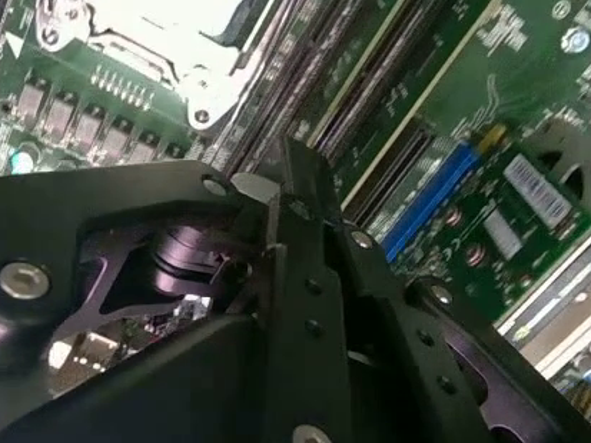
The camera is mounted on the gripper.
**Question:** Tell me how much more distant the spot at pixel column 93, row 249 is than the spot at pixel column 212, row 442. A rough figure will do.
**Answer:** Roughly 23 millimeters

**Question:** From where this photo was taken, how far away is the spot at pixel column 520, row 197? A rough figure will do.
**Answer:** Roughly 166 millimeters

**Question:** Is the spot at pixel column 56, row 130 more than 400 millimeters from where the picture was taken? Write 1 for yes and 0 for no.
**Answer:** 0

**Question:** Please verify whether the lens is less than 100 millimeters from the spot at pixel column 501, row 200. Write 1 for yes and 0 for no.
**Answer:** 0

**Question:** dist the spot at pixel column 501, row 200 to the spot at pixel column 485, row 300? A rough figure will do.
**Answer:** Roughly 33 millimeters

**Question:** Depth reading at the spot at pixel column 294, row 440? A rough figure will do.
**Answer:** Roughly 66 millimeters

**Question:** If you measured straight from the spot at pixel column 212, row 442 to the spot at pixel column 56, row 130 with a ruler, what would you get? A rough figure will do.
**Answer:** Roughly 158 millimeters

